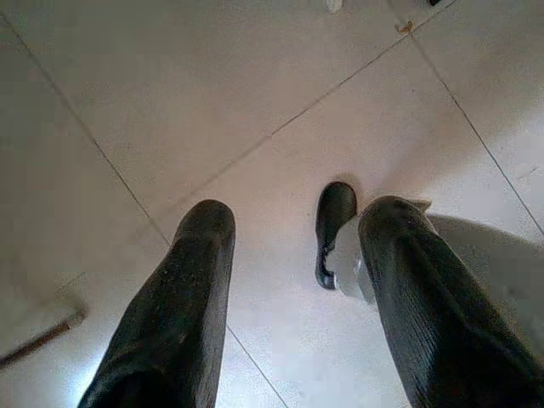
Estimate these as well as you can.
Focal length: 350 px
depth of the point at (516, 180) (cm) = 59.5
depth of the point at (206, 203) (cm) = 10.0
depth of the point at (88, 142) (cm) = 60.8
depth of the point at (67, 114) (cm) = 60.5
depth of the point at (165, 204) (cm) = 61.4
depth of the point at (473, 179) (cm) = 59.7
